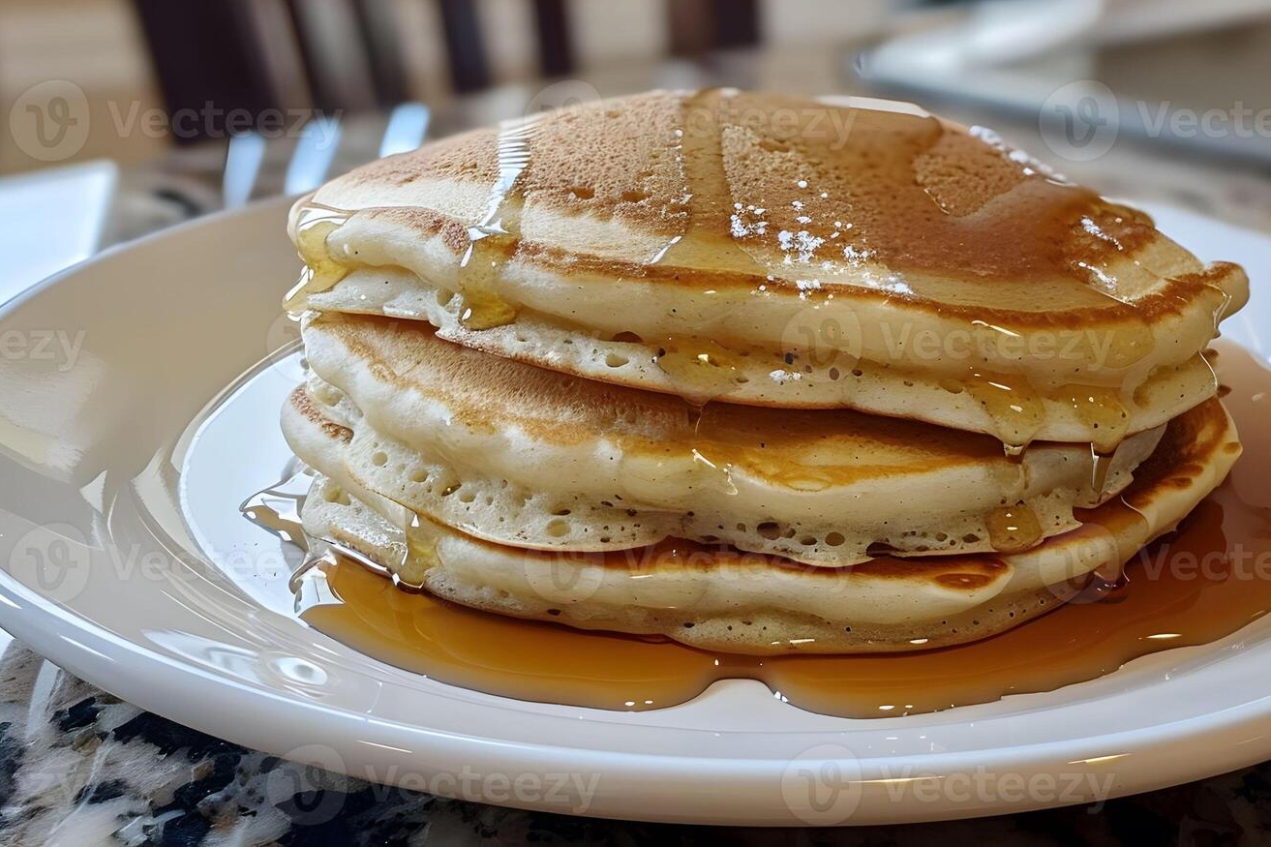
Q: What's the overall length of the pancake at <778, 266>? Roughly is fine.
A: It comes to about 14 cm.
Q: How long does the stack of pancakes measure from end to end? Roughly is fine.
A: About 13 cm, I think.
